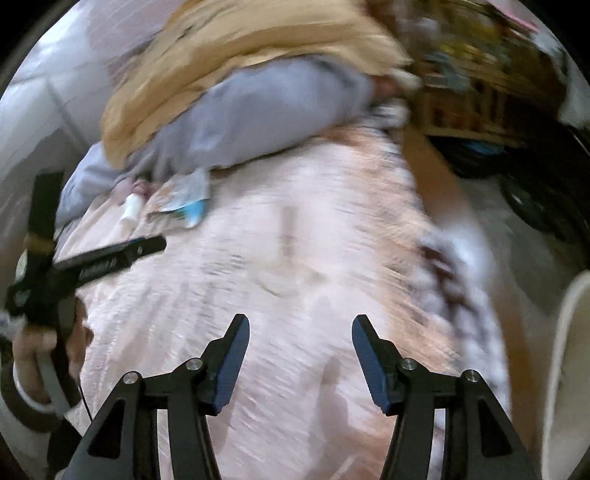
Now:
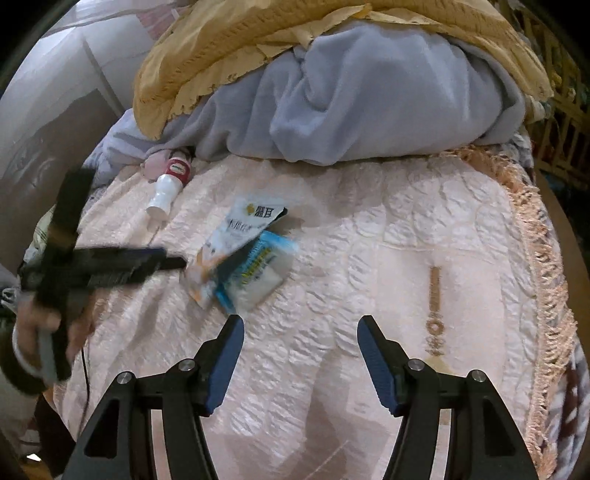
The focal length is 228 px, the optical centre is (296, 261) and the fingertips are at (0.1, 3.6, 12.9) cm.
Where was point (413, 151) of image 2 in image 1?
[288, 145]
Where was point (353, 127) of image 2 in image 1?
[237, 141]
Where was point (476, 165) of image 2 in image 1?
[340, 141]
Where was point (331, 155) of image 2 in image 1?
[228, 161]
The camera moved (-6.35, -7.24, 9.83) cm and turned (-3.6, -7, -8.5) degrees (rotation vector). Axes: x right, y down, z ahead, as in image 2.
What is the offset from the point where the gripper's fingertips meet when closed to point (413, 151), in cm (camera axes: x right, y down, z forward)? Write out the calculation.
In image 1: (288, 145)
Lens distortion: too large to triangulate
Depth by eye: about 17.5 cm
Right of the camera: about 11.0 cm
Down from the camera: about -10.3 cm
Offset = (right, down, depth) - fingertips = (11.0, -10.3, 17.5) - (0.1, 3.6, 12.9) = (10.9, -13.9, 4.6) cm
Between the fingers? no
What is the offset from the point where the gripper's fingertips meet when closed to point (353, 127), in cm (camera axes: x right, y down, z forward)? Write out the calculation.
In image 1: (237, 141)
Lens distortion: too large to triangulate
Depth by eye: about 14.8 cm
Right of the camera: about 4.3 cm
Down from the camera: about -10.2 cm
Offset = (right, down, depth) - fingertips = (4.3, -10.2, 14.8) - (0.1, 3.6, 12.9) = (4.2, -13.8, 1.9) cm
Between the fingers? no
